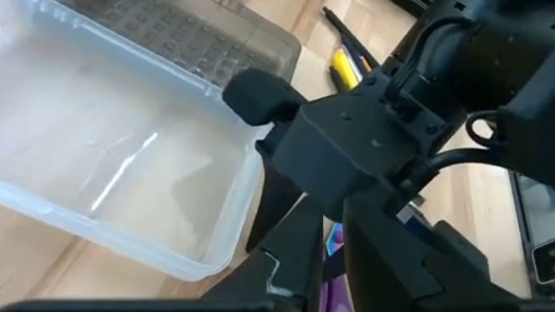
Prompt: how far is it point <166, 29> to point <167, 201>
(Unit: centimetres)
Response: 16.8

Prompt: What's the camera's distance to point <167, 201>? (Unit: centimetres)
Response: 27.1

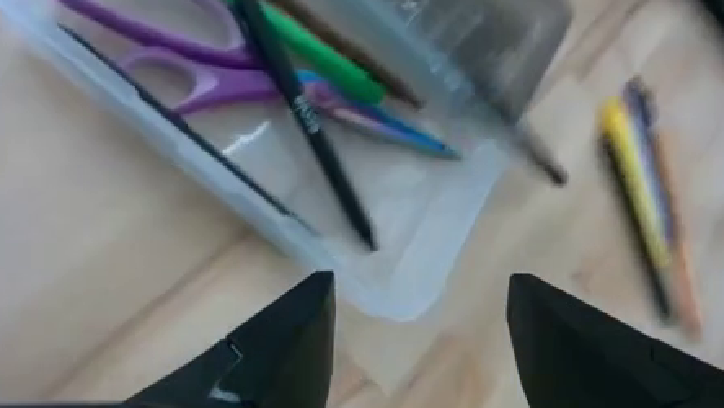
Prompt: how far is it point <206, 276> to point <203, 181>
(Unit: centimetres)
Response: 4.1

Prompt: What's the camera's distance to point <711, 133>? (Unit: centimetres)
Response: 48.6

